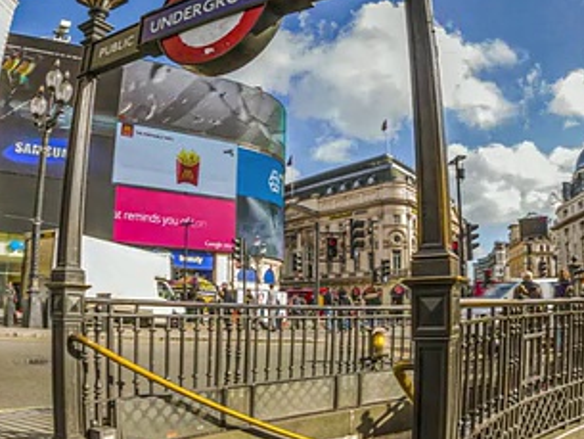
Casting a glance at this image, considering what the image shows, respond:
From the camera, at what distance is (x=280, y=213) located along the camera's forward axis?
49601mm

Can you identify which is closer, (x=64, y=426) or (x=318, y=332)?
(x=64, y=426)

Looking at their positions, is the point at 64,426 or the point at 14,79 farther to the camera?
the point at 14,79

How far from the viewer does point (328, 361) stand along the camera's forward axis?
712cm

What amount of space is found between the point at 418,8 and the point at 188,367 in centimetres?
679

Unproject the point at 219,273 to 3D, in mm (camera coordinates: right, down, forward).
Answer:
(-5689, 4114, 43899)

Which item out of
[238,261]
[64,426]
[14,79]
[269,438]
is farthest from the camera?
[238,261]

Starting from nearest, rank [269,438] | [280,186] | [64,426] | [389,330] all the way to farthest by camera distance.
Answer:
[64,426] → [269,438] → [389,330] → [280,186]

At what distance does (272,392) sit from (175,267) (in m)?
36.9

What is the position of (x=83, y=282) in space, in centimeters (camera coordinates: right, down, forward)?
(-158, 47, 428)

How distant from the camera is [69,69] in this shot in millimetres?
35804

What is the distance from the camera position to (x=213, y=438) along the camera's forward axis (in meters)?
5.12

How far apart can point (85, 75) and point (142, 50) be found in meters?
0.68

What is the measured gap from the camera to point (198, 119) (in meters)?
43.9

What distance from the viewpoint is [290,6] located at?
3.52 meters

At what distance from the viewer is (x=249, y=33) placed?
3638mm

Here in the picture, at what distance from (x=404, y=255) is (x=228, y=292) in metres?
51.9

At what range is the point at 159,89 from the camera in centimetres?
4158

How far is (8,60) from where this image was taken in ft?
114

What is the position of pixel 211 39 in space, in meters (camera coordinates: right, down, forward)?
(-0.56, -1.25, 3.86)

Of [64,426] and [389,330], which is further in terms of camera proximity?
[389,330]

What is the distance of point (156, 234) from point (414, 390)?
3883 cm

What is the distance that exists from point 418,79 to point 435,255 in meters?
0.91
